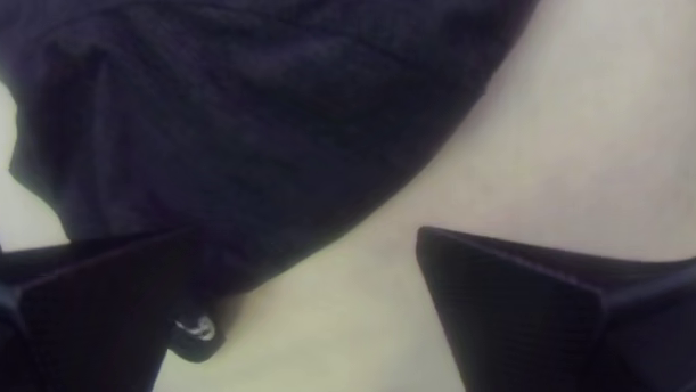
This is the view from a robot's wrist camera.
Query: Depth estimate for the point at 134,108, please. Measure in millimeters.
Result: Roughly 148 millimeters.
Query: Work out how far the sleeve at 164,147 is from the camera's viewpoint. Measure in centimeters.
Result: The camera is 15.2 centimeters from the sleeve at 164,147.
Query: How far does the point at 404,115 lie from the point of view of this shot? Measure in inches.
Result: Around 5.1 inches.
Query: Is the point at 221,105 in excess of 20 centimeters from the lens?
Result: No.
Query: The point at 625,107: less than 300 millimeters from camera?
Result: Yes.
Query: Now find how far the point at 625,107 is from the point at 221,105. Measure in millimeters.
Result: roughly 152 millimeters
